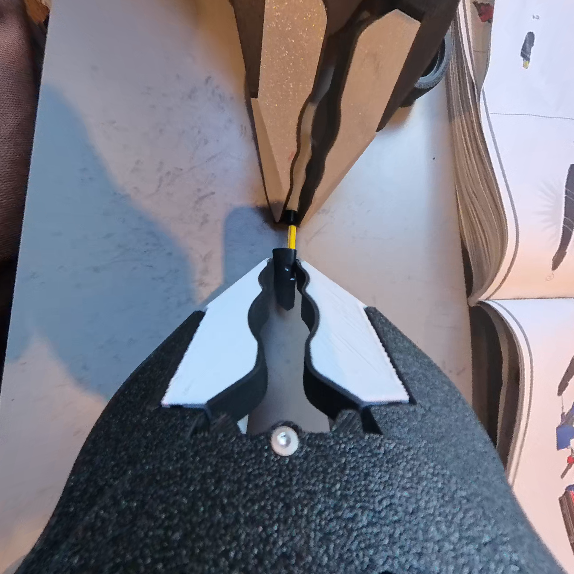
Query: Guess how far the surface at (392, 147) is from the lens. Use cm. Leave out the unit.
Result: 17.4
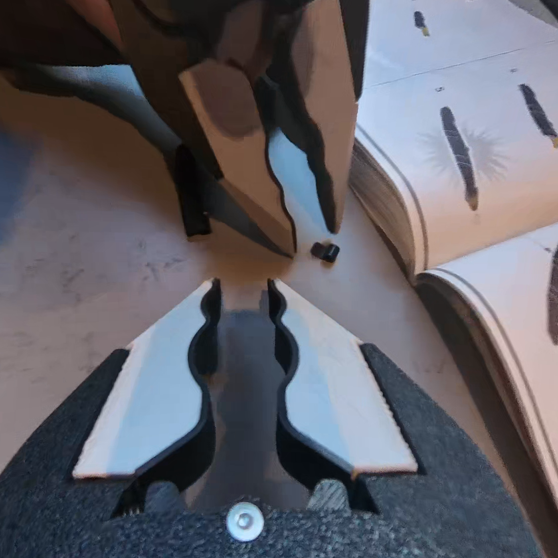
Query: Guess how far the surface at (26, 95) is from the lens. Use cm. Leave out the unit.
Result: 23.9
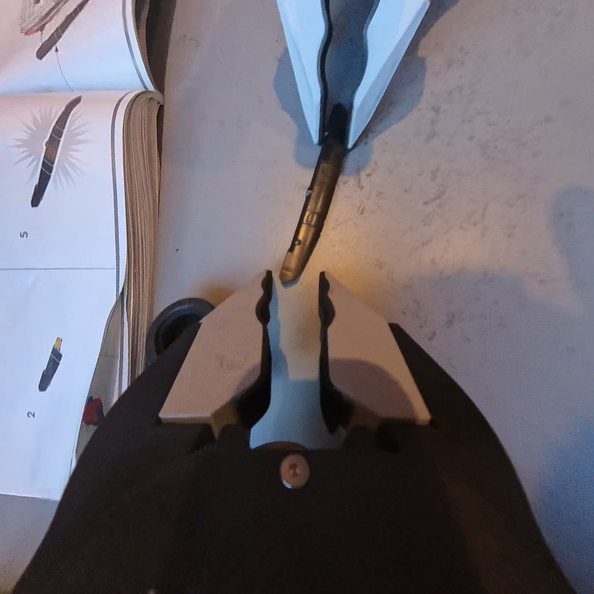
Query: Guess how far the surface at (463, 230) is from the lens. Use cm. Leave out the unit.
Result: 14.8
